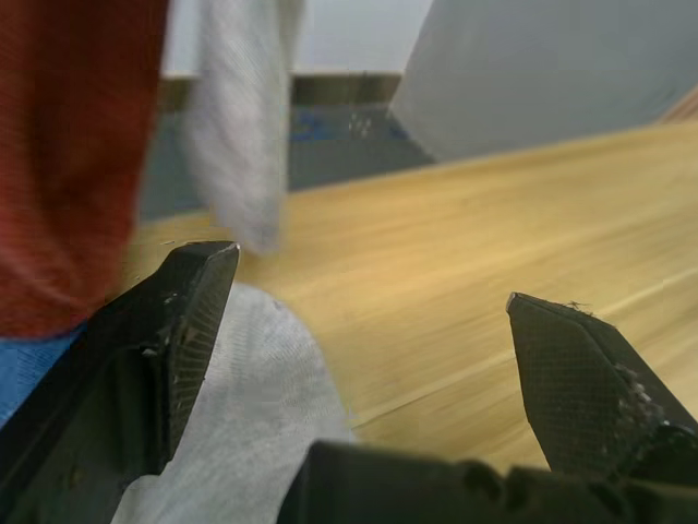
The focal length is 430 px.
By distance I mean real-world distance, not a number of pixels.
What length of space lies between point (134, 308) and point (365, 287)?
0.116 m

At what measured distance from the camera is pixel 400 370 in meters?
0.161

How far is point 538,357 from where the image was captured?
91 mm

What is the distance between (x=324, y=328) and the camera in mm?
165

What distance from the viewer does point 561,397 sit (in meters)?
0.080

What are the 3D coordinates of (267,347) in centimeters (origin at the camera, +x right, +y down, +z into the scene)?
(-2.8, 3.0, 14.7)

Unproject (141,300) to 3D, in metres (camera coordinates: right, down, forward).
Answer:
(-0.034, 0.006, 0.070)

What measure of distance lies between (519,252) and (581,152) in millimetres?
91

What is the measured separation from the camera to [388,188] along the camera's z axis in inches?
8.14

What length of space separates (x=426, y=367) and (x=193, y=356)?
108 millimetres

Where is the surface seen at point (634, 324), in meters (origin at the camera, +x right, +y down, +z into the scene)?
(0.126, 0.028, 0.187)

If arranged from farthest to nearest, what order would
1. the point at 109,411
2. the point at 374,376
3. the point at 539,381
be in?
the point at 374,376
the point at 539,381
the point at 109,411

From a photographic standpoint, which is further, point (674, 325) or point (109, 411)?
point (674, 325)

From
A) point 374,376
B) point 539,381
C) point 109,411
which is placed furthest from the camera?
point 374,376

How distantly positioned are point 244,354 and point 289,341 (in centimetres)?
1.7

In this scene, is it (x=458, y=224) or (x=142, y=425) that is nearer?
(x=142, y=425)

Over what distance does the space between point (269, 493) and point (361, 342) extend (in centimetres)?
6.1

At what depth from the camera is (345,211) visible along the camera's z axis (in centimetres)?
19.5

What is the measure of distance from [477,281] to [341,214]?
66 mm

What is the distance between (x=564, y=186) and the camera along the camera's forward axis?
0.742ft

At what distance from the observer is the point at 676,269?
0.677ft

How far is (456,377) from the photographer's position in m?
0.162

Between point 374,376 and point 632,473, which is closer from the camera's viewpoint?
point 632,473
